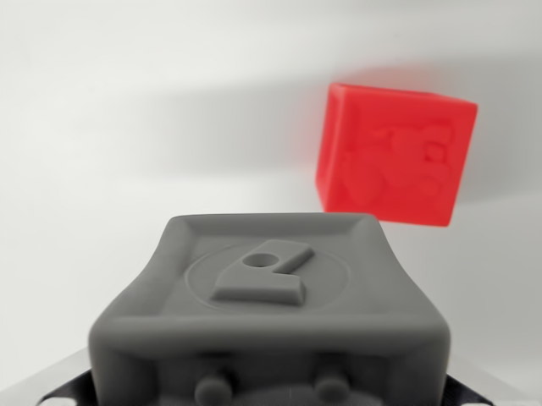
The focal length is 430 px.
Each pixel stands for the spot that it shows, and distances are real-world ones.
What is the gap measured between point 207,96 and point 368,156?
0.305ft

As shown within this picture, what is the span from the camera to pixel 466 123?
17.2 cm

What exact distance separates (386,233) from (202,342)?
0.615 ft

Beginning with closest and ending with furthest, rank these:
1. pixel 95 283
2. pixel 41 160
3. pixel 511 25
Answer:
1. pixel 511 25
2. pixel 41 160
3. pixel 95 283

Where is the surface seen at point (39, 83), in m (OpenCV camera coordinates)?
(-0.122, -0.062, 0.220)

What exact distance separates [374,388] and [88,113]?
0.205 m

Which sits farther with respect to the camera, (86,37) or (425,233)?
(425,233)

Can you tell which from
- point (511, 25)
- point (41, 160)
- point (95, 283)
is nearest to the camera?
point (511, 25)

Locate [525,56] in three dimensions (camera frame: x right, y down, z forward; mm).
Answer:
(123, -74, 215)

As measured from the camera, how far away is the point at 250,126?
226 mm

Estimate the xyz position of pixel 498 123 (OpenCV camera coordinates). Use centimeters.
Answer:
(11.4, -4.2, 22.4)

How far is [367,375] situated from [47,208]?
22.1 centimetres

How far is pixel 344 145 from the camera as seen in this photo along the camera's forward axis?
0.176 m

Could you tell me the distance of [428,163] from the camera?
178mm

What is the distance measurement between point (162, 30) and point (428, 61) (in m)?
0.133

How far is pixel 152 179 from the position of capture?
0.234m

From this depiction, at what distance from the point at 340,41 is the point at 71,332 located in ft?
0.747

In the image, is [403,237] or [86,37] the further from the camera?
[403,237]

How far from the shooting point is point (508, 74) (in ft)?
0.714

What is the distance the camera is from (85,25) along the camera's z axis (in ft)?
0.697

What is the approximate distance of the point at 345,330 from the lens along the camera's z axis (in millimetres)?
70

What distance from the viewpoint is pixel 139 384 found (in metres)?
0.072

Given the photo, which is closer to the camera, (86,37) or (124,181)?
(86,37)
